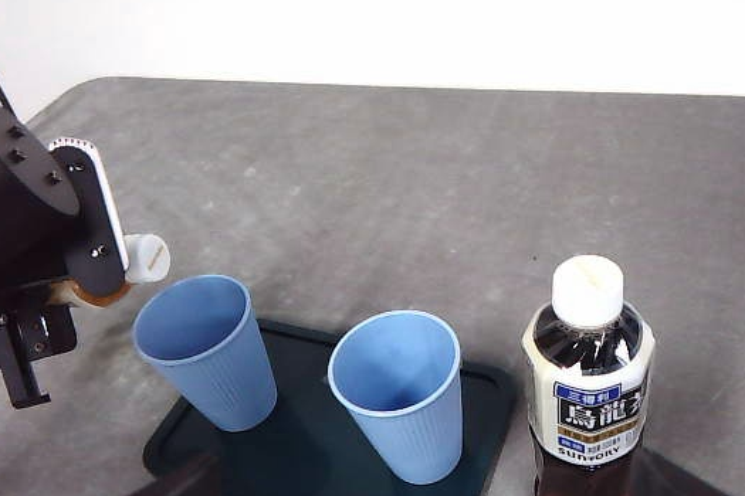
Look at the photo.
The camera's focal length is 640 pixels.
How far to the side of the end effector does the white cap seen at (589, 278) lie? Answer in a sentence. It's 7.1 cm right.
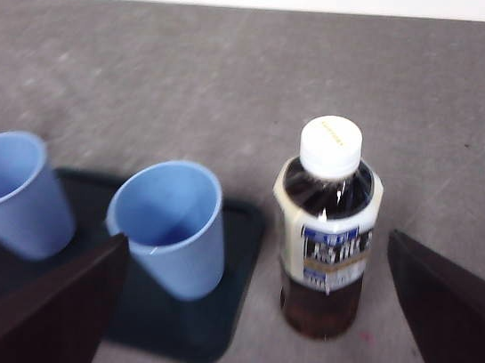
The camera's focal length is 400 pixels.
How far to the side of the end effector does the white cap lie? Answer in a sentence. It's 3.5 cm right.
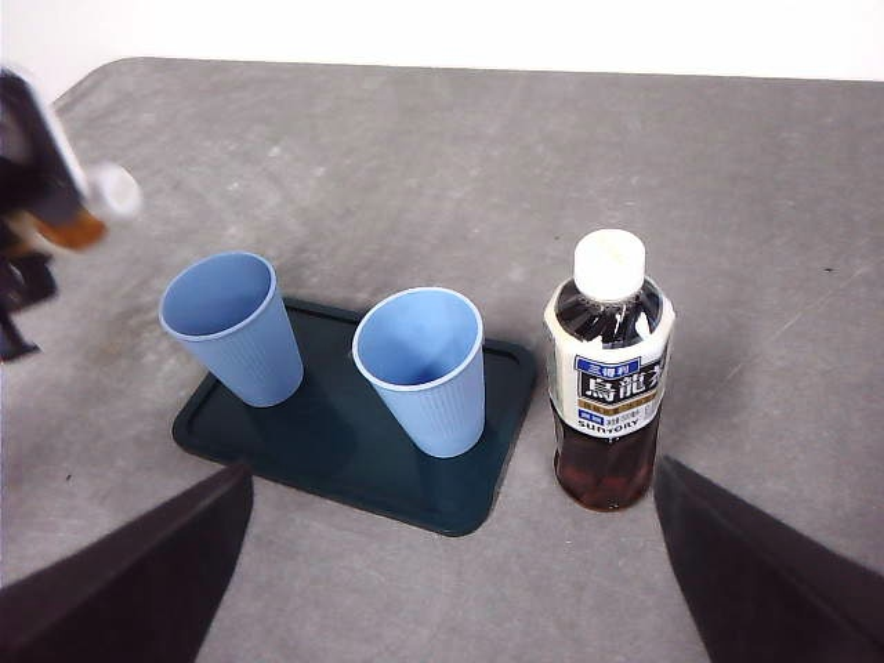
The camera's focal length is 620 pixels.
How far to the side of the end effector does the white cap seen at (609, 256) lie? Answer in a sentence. It's 6.8 cm right.
